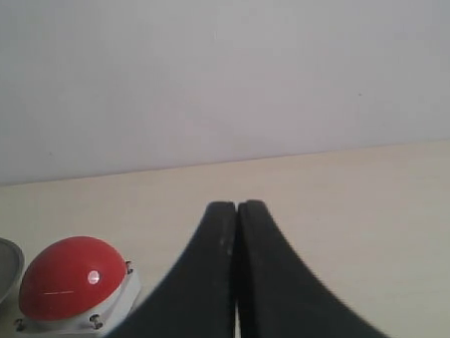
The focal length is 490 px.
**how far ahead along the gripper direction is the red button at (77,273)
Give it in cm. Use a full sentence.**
Counting only the direction the gripper points, the red button at (77,273) is ahead of the jaw tips by 23.7 cm.

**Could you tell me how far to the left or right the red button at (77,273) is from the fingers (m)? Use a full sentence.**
The lateral move that lines the hand up with the red button at (77,273) is 0.127 m to the left.

